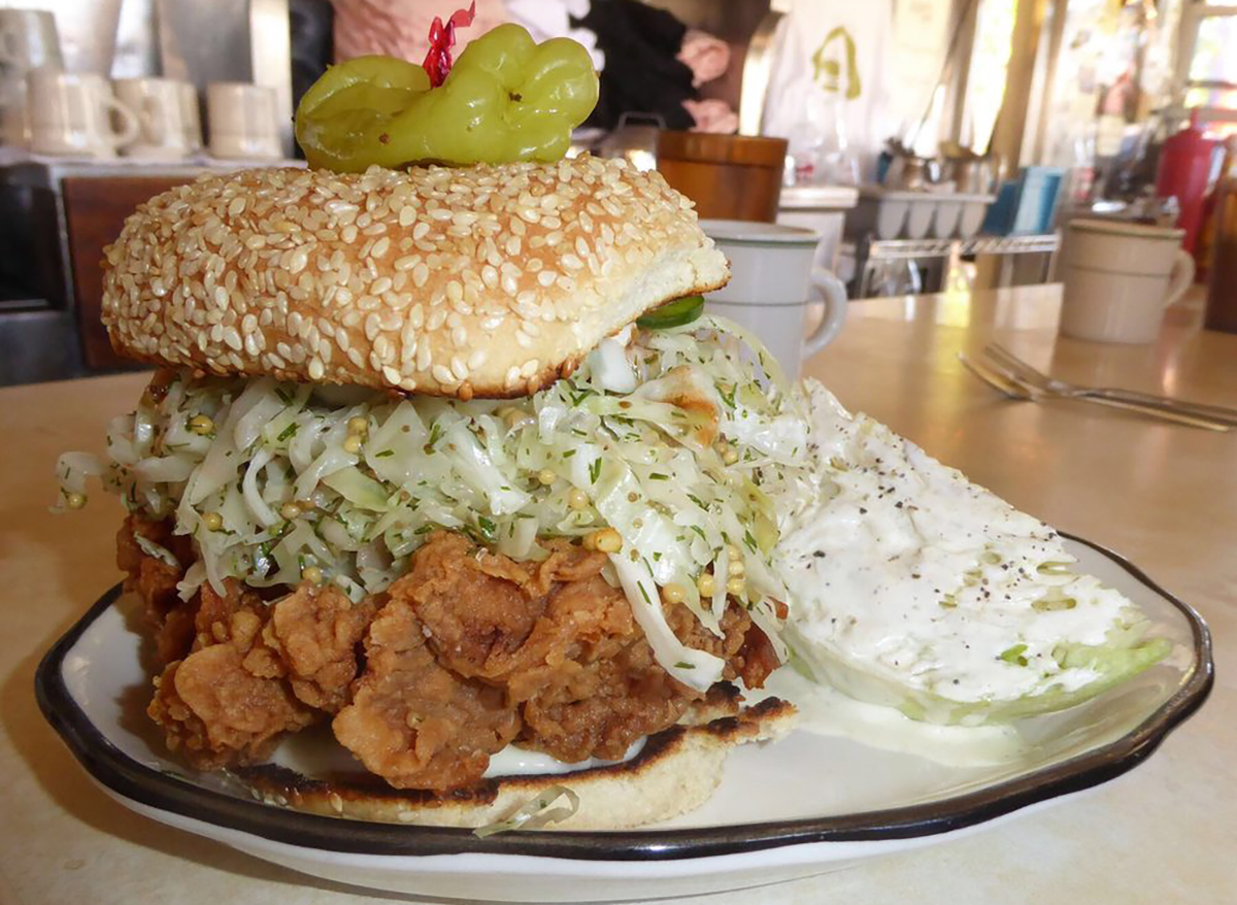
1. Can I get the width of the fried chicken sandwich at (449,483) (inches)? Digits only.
5.1
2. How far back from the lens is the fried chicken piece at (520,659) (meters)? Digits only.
0.237
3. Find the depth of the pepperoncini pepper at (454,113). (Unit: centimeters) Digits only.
25.5
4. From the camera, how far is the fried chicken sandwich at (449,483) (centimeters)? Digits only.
25.1
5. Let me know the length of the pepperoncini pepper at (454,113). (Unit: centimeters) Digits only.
5.7
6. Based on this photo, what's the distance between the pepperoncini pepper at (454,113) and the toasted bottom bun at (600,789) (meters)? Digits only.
0.124
